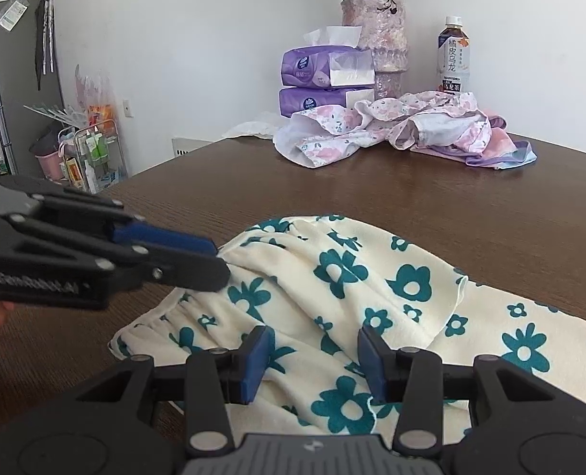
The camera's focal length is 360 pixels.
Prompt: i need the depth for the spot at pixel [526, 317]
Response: roughly 16.1 cm

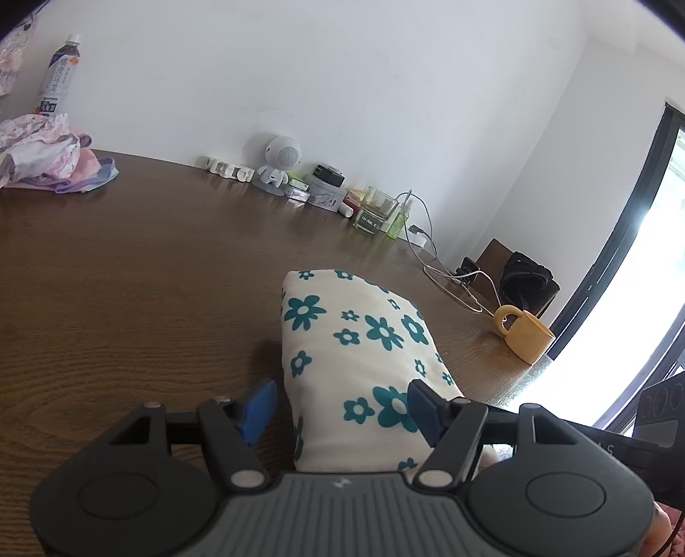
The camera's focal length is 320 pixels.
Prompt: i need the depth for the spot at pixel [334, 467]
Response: roughly 11.7 cm

